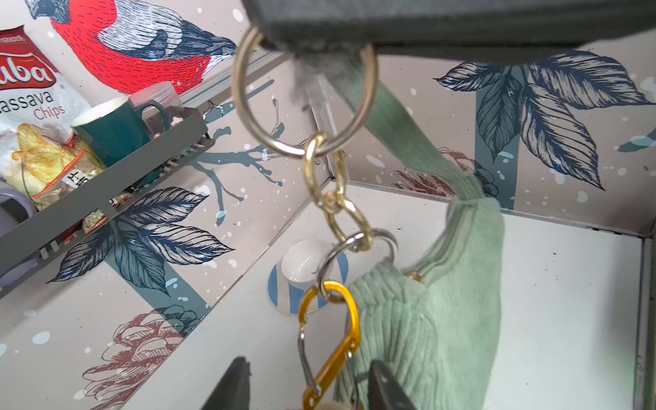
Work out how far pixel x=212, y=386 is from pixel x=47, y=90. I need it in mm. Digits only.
544

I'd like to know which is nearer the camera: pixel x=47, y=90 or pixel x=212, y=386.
pixel x=47, y=90

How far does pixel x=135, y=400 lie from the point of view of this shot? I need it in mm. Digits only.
557

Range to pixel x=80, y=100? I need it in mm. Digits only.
422

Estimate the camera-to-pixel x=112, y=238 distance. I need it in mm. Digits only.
549

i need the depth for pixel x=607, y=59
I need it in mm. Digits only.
472

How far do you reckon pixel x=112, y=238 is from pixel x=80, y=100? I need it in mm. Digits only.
258

